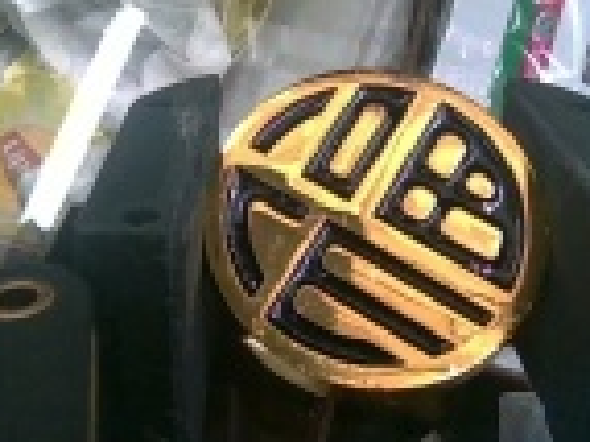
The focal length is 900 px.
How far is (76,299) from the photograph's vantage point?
0.073 metres

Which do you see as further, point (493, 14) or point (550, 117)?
point (493, 14)

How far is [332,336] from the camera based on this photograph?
0.088 m

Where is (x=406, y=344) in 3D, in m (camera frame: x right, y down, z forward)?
(0.011, 0.012, 0.088)

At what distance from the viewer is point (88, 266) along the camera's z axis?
0.250 feet

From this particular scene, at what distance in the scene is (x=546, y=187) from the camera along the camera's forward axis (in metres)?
0.091

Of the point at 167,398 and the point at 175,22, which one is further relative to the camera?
the point at 175,22

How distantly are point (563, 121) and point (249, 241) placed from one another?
3.5 cm

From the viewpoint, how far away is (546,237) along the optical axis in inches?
3.54

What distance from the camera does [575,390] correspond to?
0.083 metres

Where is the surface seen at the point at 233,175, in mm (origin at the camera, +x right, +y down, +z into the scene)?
(-7, -5, 94)

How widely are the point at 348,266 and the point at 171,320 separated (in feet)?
0.067

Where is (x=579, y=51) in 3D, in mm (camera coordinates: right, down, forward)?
(43, -26, 135)

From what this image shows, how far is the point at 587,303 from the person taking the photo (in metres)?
0.081

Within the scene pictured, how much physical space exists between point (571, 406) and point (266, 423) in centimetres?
4.4

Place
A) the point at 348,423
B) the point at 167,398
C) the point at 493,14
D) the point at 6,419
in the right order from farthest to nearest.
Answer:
the point at 493,14, the point at 348,423, the point at 167,398, the point at 6,419

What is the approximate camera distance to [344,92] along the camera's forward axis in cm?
9.7

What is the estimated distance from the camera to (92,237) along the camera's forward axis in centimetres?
7.6

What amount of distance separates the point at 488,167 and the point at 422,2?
0.186 ft

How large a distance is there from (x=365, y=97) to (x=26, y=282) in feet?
0.135

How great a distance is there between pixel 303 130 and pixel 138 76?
6.1 cm

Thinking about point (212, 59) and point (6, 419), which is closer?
point (6, 419)

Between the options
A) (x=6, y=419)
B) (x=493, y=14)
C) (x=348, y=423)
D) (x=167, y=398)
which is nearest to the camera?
(x=6, y=419)
